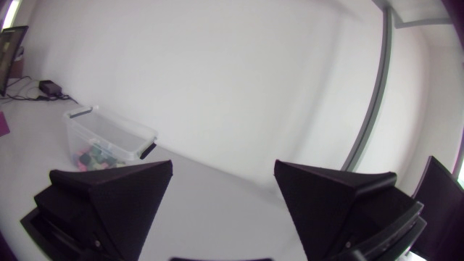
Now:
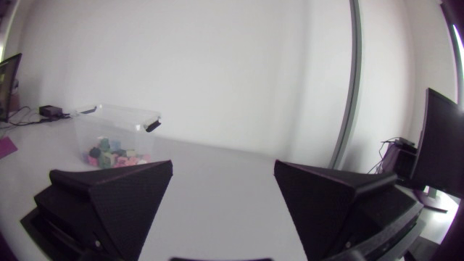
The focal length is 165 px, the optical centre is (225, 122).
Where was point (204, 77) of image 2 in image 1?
[211, 94]
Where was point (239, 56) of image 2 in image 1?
[253, 79]
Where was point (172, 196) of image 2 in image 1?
[158, 223]
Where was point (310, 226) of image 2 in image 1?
on the gripper
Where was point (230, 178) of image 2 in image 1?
[217, 209]
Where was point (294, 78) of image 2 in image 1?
[304, 113]
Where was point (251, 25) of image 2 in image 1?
[274, 47]
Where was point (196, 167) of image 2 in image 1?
[185, 191]
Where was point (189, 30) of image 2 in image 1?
[206, 38]
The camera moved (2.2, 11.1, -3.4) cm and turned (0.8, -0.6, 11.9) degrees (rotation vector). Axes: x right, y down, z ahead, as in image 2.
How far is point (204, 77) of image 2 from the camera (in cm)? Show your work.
Same point in image 1: (211, 94)
Lens distortion: small
Corrected for the turn = (211, 94) rotated by (-0.8, 0.6, -11.9) degrees = (208, 100)
Disparity in y = 100 - 77 = 23 px
Pixels from centre = 100 - 122 = -22 px
Depth = (focal length * move down - pixels from centre * move ahead) / disparity = (165 * 11.1 - (-22) * (-3.4)) / 23 = (1831.5 - 74.8) / 23 = 1756.7 / 23 = 76.4 cm
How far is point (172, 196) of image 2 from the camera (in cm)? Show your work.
Same point in image 1: (158, 223)
Lens distortion: too large to triangulate
Depth by eye: about 38.6 cm
